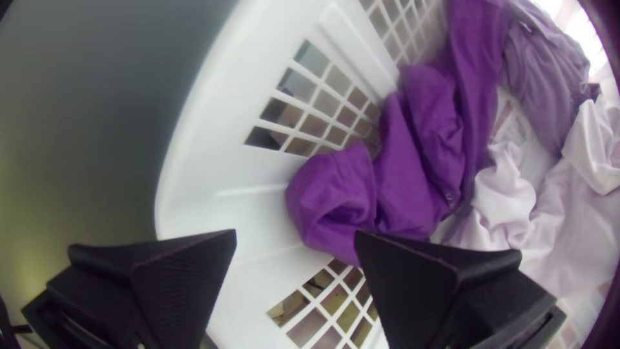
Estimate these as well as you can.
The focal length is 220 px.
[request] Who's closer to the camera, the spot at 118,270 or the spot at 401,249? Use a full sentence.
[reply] Comparing the spot at 118,270 with the spot at 401,249, the nearer to the camera is the spot at 118,270.
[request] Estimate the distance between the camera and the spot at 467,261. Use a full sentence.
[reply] The estimated depth of the spot at 467,261 from the camera is 1.8 inches.
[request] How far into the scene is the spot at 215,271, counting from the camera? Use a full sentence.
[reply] The distance between the camera and the spot at 215,271 comes out to 3.5 inches.
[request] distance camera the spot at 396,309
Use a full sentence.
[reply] Seen from the camera, the spot at 396,309 lies at a depth of 2.8 inches.
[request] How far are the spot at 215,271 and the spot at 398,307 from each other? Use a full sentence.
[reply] The vector from the spot at 215,271 to the spot at 398,307 has a length of 3.1 inches.
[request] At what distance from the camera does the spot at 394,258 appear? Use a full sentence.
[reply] The depth of the spot at 394,258 is 2.9 inches.
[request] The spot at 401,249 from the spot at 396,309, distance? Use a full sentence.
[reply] The straight-line distance between the spot at 401,249 and the spot at 396,309 is 1.0 inches.
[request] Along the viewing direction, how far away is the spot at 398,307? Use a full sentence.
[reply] The distance from the camera to the spot at 398,307 is 2.7 inches.
